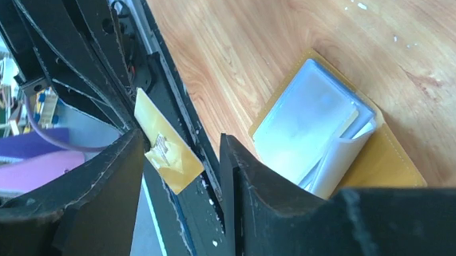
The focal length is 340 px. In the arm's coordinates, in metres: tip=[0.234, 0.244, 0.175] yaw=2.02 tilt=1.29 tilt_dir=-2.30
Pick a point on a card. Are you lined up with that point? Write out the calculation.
Card: pixel (168, 143)
Going straight down, the gripper lands at: (340, 149)
Error right in the image ~ -0.036 m
Error up in the image ~ 0.001 m
Image right, in the arm's axes = (cos(yaw), sin(yaw)) = (cos(2.02), sin(2.02)) = (-0.434, 0.901)
Image up, in the arm's axes = (-sin(yaw), cos(yaw)) = (-0.901, -0.434)
Move = error right * image right + error up * image up = -0.036 * (-0.434, 0.901) + 0.001 * (-0.901, -0.434) = (0.015, -0.033) m
Target = tip + move = (0.234, 0.244) + (0.015, -0.033) = (0.249, 0.211) m
Length of the move = sqrt(0.015**2 + (-0.033)**2) = 0.036 m
Lined up (within 0.02 m)? 0.036 >= 0.02, so no
